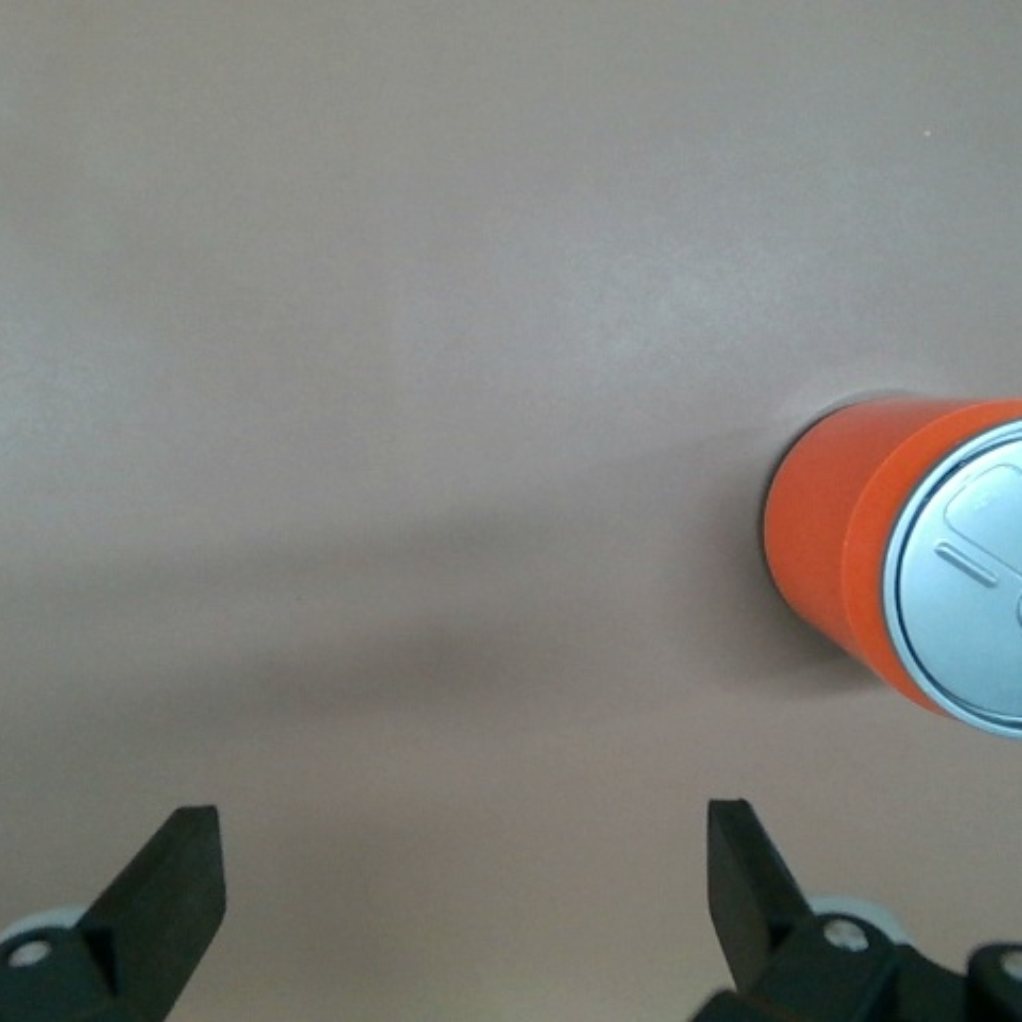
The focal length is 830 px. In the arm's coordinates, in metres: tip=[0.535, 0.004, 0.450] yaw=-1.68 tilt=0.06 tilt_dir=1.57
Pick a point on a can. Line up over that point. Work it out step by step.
Can: at (995, 552)
Where the gripper would land: (537, 518)
Offset right in the image ≈ 0.233 m
Offset up in the image ≈ 0.008 m (as if seen from straight overhead; perspective puts the point's pixel below the landing spot)
Image right, in the arm's axes = (cos(yaw), sin(yaw)) = (cos(-1.68), sin(-1.68)) = (-0.109, -0.994)
Image up, in the arm's axes = (-sin(yaw), cos(yaw)) = (0.994, -0.109)
Move = offset right × image right + offset up × image up = 0.233 × (-0.109, -0.994) + 0.008 × (0.994, -0.109) = (-0.017, -0.232) m
New position = tip + move = (0.535, 0.004) + (-0.017, -0.232) = (0.518, -0.228) m
Length of the move = √((-0.017)² + (-0.232)²) = 0.233 m
Lined up already (within 0.02 m)? 0.233 ≥ 0.02, so no
